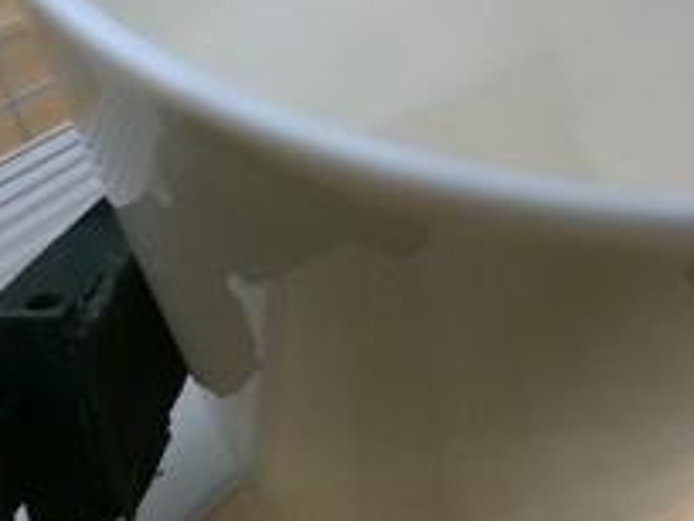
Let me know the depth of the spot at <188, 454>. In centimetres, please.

Estimated at 19.7 cm.

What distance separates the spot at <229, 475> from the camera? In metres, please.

I'd estimate 0.198 m.

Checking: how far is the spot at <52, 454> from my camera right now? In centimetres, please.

7.7 cm.

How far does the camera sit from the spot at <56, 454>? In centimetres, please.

That's 7.7 cm.

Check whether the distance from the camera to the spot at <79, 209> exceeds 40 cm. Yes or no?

No

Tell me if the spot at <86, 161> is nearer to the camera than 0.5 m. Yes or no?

Yes

